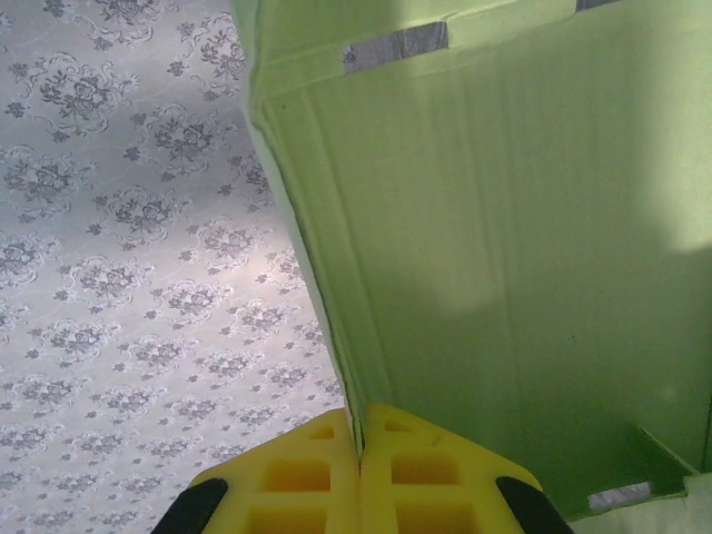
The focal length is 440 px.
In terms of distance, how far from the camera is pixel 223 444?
0.648 m

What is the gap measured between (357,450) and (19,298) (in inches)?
19.35

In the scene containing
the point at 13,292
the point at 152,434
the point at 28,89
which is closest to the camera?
the point at 28,89

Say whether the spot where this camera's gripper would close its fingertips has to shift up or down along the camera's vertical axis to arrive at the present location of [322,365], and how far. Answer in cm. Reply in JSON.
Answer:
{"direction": "down", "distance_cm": 10.3}

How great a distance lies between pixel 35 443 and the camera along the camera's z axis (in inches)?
21.14

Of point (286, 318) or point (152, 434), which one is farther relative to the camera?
point (152, 434)

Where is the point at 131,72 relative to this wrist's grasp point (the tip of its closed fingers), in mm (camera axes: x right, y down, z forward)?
(-186, -195, 260)

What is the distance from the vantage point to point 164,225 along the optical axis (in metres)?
0.434

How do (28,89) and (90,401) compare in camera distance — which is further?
(90,401)

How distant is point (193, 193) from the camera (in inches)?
16.66

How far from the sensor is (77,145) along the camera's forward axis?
14.59 inches

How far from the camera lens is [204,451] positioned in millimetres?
643

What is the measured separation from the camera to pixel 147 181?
0.405 meters

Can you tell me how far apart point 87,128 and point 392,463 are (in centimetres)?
40.6

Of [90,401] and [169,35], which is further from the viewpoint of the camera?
[90,401]

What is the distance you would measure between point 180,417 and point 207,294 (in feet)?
0.696

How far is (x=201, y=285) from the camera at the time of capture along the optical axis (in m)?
0.485

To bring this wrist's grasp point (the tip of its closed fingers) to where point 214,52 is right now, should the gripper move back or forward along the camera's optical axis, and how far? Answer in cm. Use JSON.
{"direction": "forward", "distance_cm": 26.8}

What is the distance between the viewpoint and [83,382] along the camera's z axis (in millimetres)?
509

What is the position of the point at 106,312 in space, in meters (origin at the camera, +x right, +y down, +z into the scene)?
(-0.272, 0.048, 0.468)

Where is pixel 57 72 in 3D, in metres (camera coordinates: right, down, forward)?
(-0.236, -0.153, 0.339)

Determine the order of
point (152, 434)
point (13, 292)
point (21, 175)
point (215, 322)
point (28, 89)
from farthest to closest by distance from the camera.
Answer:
point (152, 434) → point (215, 322) → point (13, 292) → point (21, 175) → point (28, 89)

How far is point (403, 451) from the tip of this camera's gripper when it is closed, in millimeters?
22

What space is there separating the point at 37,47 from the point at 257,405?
48.1 centimetres

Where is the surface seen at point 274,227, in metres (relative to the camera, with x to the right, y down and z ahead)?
(-0.090, -0.043, 0.471)

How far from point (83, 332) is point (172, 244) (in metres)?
0.147

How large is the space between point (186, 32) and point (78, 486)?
2.016ft
